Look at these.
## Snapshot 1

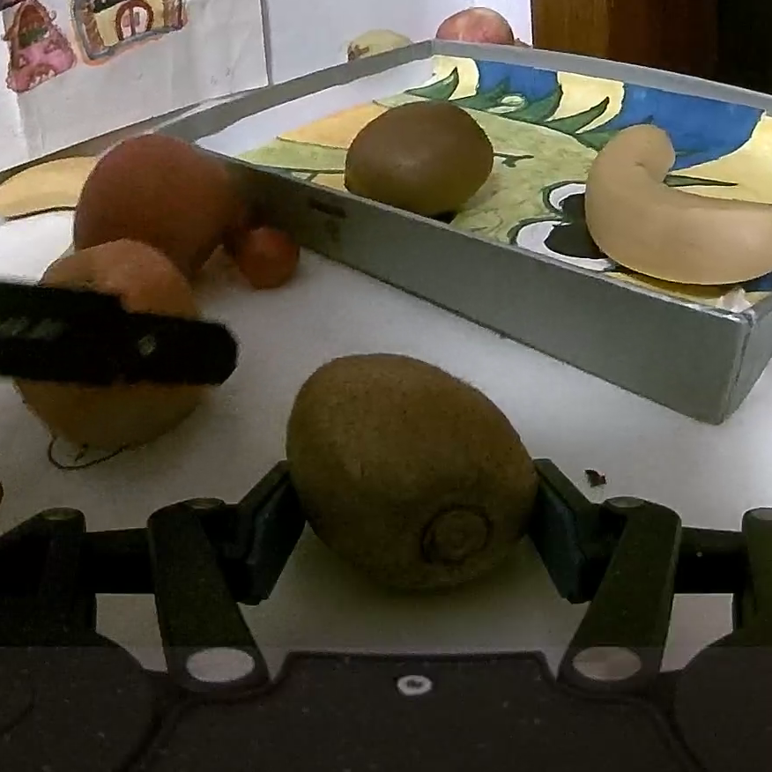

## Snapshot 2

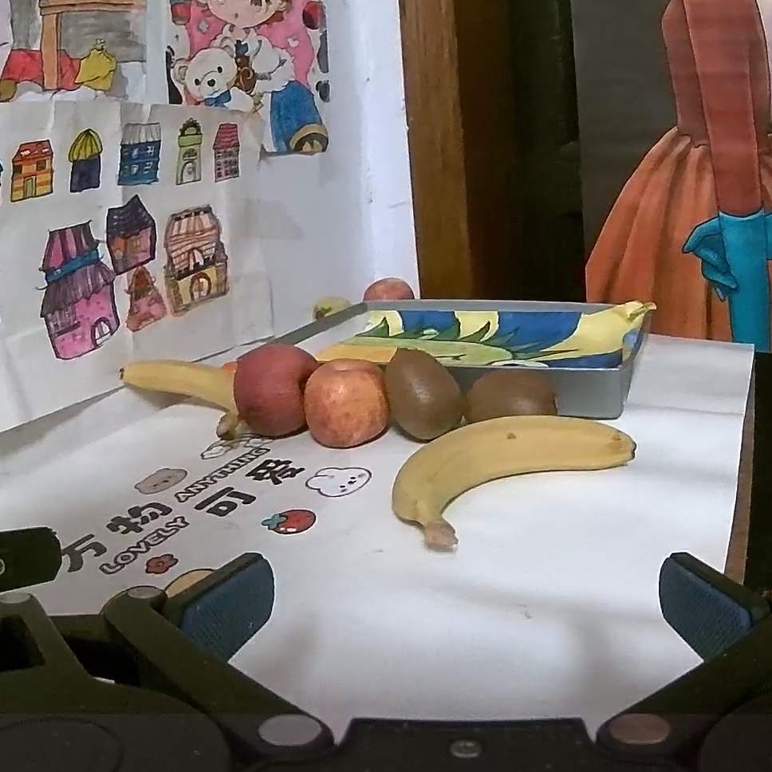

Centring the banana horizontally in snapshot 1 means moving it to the left.
